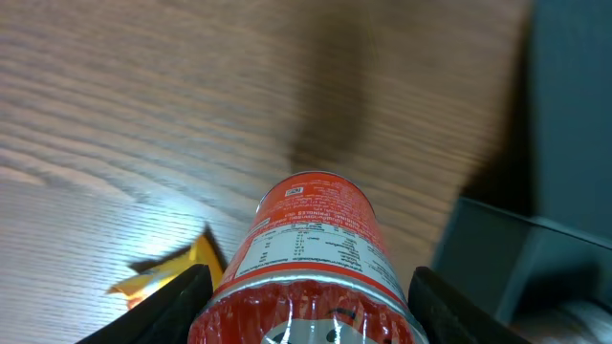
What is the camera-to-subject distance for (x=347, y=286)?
71mm

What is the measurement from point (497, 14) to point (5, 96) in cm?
36.6

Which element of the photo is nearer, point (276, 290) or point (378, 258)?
point (276, 290)

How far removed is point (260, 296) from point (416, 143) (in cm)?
21.5

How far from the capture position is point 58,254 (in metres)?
0.226

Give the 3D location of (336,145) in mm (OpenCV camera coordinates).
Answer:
(22, -21, 245)

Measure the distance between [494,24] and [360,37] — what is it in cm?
11.4

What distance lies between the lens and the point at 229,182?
0.777 feet

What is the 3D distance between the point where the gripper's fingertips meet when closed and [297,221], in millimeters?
19

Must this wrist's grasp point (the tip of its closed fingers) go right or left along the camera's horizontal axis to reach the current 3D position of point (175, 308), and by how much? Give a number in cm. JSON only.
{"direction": "left", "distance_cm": 3.0}

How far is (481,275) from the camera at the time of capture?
22.3 cm

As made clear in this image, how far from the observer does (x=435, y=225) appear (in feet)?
0.882

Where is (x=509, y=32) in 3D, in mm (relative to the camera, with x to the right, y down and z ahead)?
(164, -115, 251)

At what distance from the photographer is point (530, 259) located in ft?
0.637

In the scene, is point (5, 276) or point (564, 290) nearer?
point (5, 276)

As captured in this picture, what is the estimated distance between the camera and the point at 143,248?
23.5 cm

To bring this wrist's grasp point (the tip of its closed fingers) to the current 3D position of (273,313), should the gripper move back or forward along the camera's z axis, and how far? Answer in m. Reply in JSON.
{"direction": "back", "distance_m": 0.025}

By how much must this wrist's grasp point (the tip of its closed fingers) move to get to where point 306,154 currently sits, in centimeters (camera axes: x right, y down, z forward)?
(0.0, -4.8, 14.7)

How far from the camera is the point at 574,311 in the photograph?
0.866 feet

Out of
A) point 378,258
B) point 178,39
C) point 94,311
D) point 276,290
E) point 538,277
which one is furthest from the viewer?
point 538,277

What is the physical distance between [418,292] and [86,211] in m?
0.237

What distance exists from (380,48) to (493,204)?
169mm

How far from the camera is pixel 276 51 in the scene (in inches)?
8.95

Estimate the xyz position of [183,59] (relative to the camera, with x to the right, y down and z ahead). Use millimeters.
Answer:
(-89, -80, 219)

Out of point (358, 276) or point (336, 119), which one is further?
point (336, 119)

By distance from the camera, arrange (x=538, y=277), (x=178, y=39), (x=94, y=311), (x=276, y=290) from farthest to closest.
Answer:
(x=538, y=277), (x=94, y=311), (x=178, y=39), (x=276, y=290)
